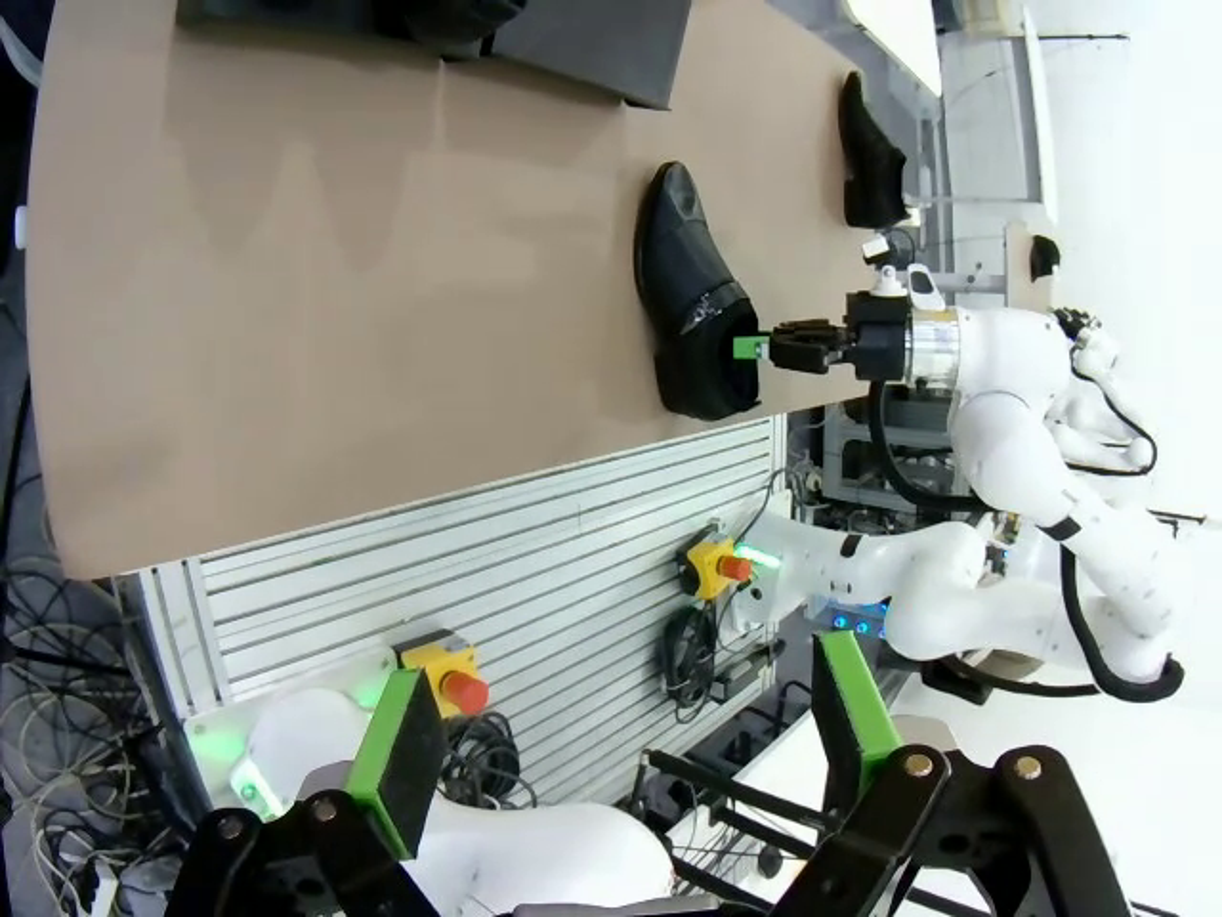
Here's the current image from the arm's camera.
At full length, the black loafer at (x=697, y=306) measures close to 10.7 in.
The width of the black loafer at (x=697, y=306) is 3.9 in.
